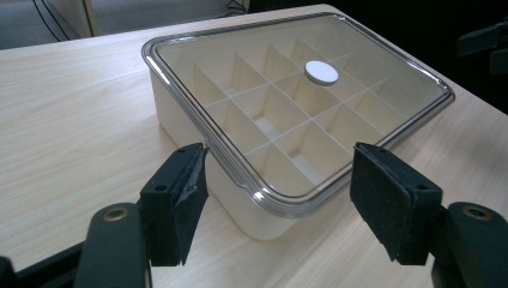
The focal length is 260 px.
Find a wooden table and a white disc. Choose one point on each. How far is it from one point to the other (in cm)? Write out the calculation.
Wooden table: at (73, 114), depth ≈ 26.3 cm
White disc: at (322, 72), depth ≈ 26.2 cm
Gap in the image plane ≈ 25.7 cm
Depth gap = 26.3 − 26.2 = 0.1 cm
Straight-line distance = √(gap in the image plane² + depth gap²) = √(25.7² + 0.1²) = 25.7 cm
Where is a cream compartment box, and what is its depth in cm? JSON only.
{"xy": [198, 114], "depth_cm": 18.7}
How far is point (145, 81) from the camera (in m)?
0.316
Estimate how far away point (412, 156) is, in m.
0.340
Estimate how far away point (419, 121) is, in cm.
24.2
